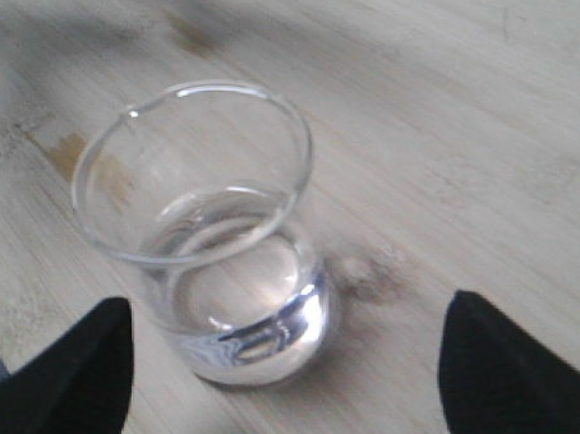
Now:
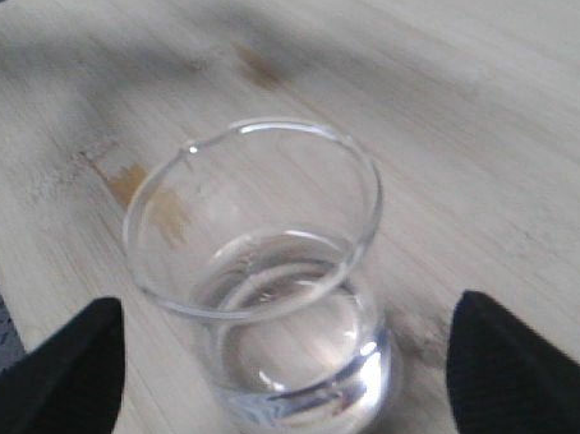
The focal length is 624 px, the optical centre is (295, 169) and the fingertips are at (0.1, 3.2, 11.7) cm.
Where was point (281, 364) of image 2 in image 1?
[228, 307]
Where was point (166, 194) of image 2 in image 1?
[107, 161]
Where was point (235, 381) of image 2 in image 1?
[186, 325]
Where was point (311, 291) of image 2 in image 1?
[249, 236]
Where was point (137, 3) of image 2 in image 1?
out of view
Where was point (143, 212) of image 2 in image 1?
[89, 177]
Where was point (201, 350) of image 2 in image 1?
[152, 300]
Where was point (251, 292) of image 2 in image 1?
[197, 246]
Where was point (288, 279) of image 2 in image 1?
[231, 233]
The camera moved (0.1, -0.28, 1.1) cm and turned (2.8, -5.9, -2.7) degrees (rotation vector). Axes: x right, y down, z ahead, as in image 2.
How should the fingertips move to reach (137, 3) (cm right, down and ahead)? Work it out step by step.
Same point in image 1: out of view, so can't triangulate
Depth ≈ 31.4 cm
Right of the camera = (x − centre x) × depth ÷ focal length = (137 − 295) × 31.4 ÷ 624 = -8.0 cm
Down from the camera = (y − centre y) × depth ÷ focal length = (3 − 169) × 31.4 ÷ 624 = -8.4 cm
From the fingertips = (right, down, depth) − fingertips = (-8.0, -8.4, 31.4) − (0.1, 3.2, 11.7) = (-8.1, -11.6, 19.7) cm
Would the fingertips close on that exact spot? no
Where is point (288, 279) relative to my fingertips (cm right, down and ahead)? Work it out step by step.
Same point in image 1: (231, 233)
Lens distortion: small
With the camera's turn undone = (231, 233) rotated by (-2.8, 5.9, 2.7) degrees = (292, 262)
Disparity in y = 262 − 279 = -17 px
Pixels from centre = 262 − 169 = 93 px
Depth = (focal length × move down − pixels from centre × move ahead) ÷ disparity = (624 × (-0.28) − 93 × 1.1) ÷ (-17) = (-174.72 − 102.3) ÷ (-17) = -277.02 ÷ (-17) = 16.3 cm
Right of the camera = (x − centre x) × depth ÷ focal length = (288 − 295) × 16.3 ÷ 624 = -0.2 cm
Down from the camera = (y − centre y) × depth ÷ focal length = (279 − 169) × 16.3 ÷ 624 = 2.9 cm
From the fingertips = (right, down, depth) − fingertips = (-0.2, 2.9, 16.3) − (0.1, 3.2, 11.7) = (-0.3, -0.3, 4.6) cm
Would the fingertips close on that exact spot? no
